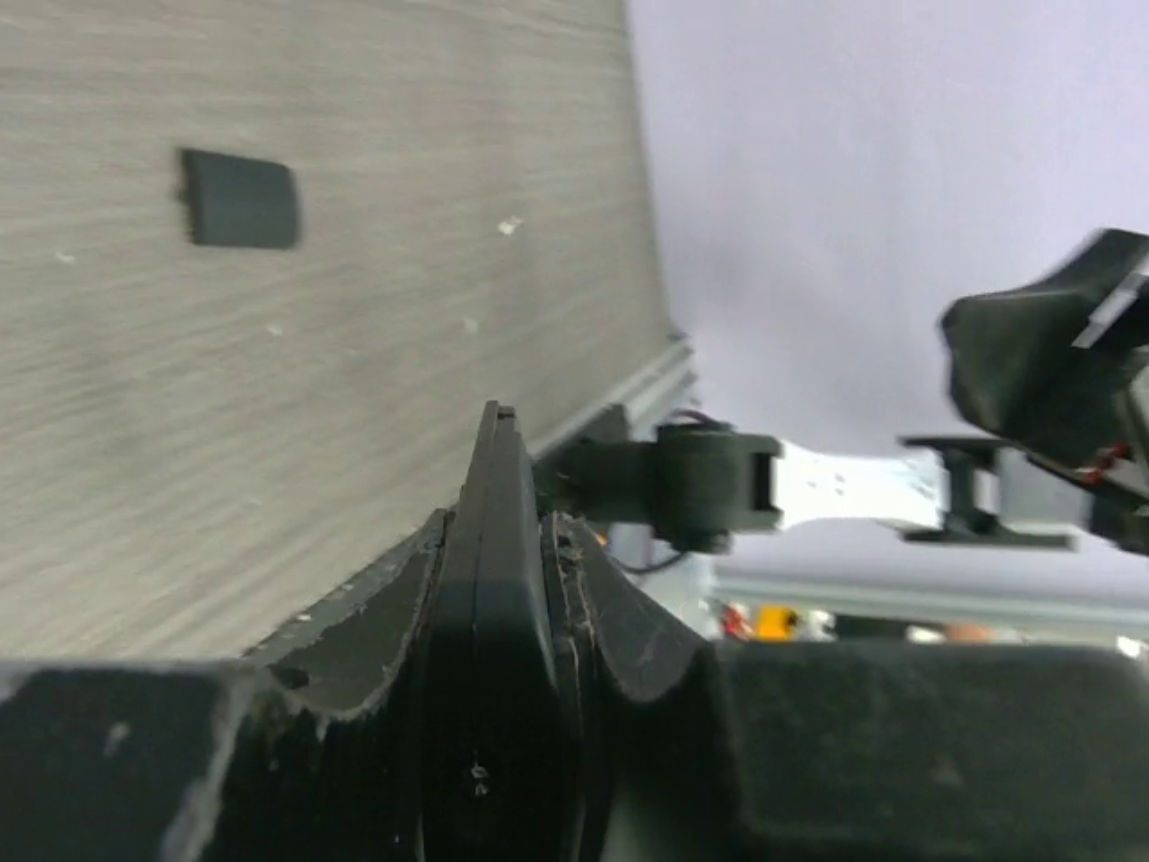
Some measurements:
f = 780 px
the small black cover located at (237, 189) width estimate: 0.04 m
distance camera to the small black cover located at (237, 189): 0.33 m
